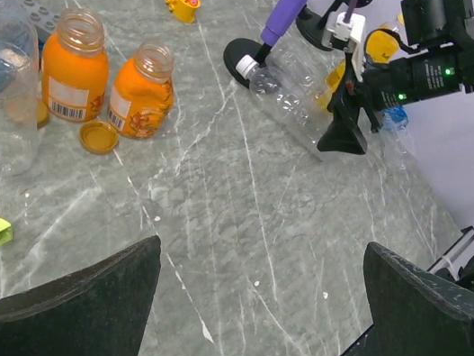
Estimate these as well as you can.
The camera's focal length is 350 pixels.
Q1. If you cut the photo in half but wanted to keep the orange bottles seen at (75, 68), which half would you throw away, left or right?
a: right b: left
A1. a

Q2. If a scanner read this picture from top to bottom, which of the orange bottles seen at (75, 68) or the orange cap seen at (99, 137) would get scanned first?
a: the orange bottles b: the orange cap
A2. a

